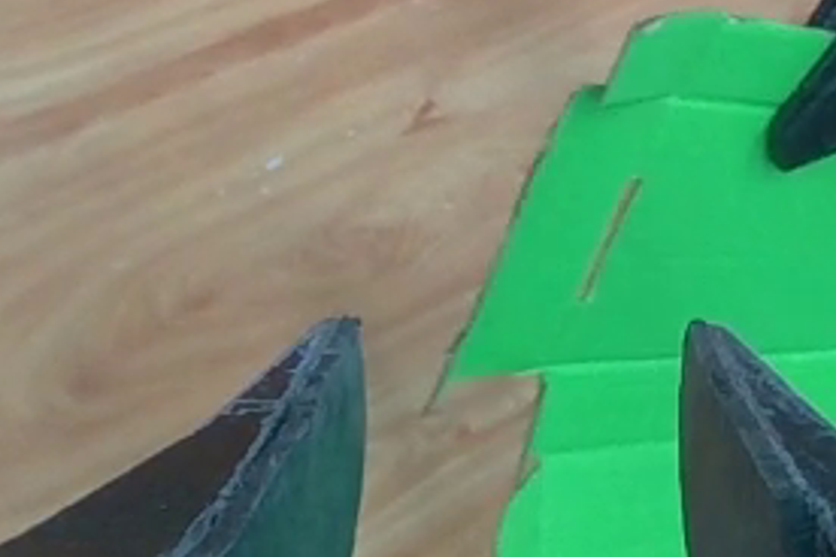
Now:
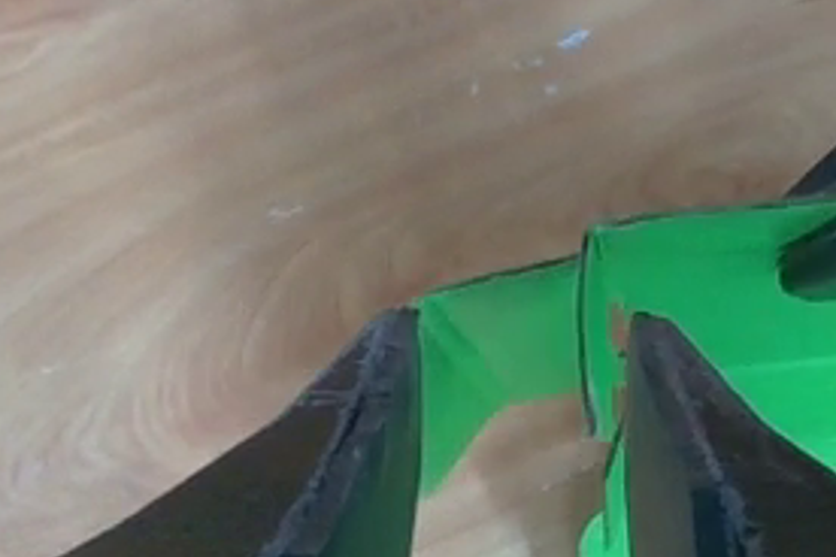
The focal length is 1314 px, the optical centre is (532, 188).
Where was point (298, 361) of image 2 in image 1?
[140, 347]
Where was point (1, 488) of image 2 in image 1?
out of view
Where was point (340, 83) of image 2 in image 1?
[144, 194]
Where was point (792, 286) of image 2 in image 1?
moved
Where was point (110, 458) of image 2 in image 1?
[31, 408]
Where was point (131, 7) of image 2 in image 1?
[17, 160]
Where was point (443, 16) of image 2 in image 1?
[199, 155]
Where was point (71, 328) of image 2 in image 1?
[0, 337]
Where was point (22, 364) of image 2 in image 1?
out of view
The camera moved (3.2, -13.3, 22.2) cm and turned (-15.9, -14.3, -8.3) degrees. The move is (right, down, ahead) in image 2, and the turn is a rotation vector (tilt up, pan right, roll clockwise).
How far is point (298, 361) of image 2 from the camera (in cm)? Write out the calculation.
In image 1: (140, 347)
Lens distortion: small
Corrected for the turn = (140, 347) rotated by (15.9, 14.3, 8.3) degrees = (486, -53)
Parallax in y = -53 - 361 = -414 px
Pixels from centre = -53 - 188 = -241 px
Depth = (focal length · move down - pixels from centre · move ahead) / parallax = (1314 · (-13.3) - (-241) · 22.2) / (-414) = (-17476.2 - (-5350.2)) / (-414) = -12126 / (-414) = 29.3 cm
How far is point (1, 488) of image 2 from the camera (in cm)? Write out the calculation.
In image 1: out of view, so can't triangulate
Depth by eye ≈ 27.5 cm
